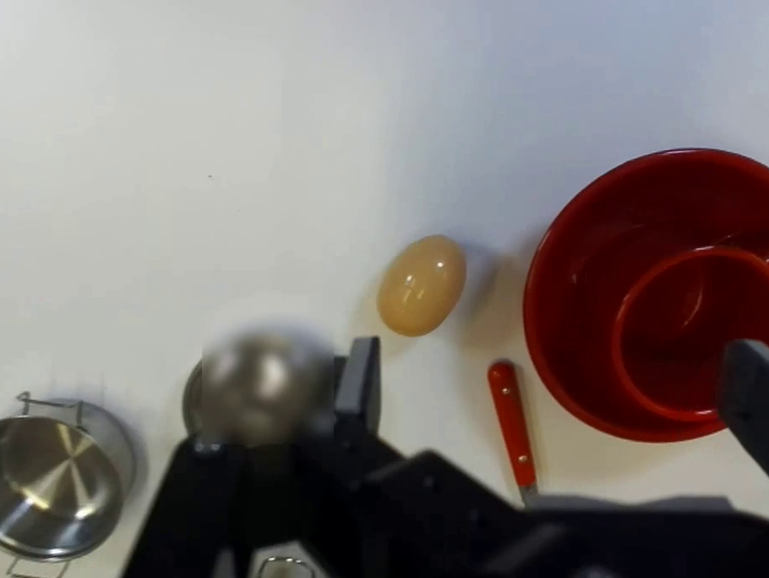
[request] From this photo, how wide is the egg at (420, 289)? In cm, please. Number only.
[reply] 4.4
[request] Tell me the distance between the egg at (420, 289) and the steel pot at (45, 470). In cm, please. Number only.
[reply] 28.0
